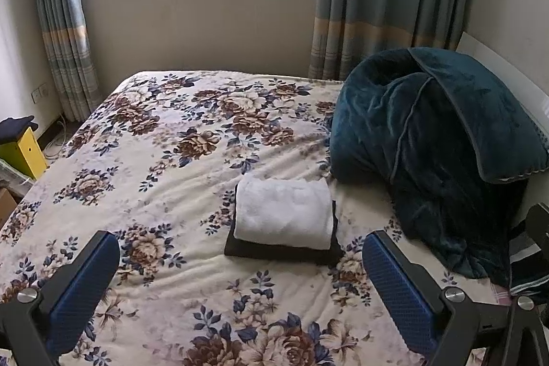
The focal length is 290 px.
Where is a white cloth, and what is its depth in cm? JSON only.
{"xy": [290, 212], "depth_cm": 71.7}
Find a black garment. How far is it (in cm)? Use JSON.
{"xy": [10, 128], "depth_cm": 124.9}
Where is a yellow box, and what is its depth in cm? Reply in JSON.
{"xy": [23, 154], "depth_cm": 126.3}
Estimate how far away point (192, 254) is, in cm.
71.1
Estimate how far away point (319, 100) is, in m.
1.251
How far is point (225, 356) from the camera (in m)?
0.496
